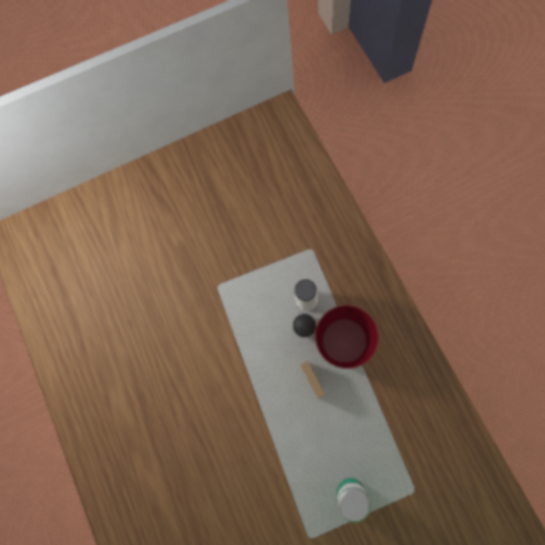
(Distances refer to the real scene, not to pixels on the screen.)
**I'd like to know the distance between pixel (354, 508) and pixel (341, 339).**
376 millimeters.

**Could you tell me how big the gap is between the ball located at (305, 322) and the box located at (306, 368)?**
57 millimeters.

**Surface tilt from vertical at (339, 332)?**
90 degrees.

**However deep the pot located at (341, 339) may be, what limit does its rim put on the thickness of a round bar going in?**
143 millimeters.

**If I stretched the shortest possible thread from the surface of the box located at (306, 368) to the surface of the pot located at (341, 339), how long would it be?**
34 millimeters.

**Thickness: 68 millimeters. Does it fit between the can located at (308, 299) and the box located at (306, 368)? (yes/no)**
Yes.

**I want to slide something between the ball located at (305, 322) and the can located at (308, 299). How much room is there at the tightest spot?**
11 millimeters.

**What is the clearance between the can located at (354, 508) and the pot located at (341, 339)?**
242 millimeters.

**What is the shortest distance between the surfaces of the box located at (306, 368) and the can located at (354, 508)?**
190 millimeters.

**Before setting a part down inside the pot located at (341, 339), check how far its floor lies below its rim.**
95 millimeters.

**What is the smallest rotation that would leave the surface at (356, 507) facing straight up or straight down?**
0 degrees.

